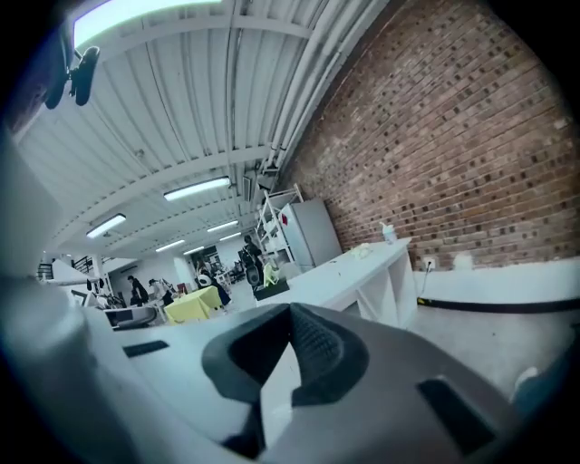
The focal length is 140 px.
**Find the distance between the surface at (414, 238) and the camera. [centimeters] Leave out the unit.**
98.8

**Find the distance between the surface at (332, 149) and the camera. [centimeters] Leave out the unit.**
149.6

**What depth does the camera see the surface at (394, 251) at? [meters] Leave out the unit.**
0.831

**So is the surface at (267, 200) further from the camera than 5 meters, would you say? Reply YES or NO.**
NO

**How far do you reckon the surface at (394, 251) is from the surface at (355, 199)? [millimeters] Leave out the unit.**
833

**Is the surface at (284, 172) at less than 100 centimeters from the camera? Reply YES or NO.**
NO

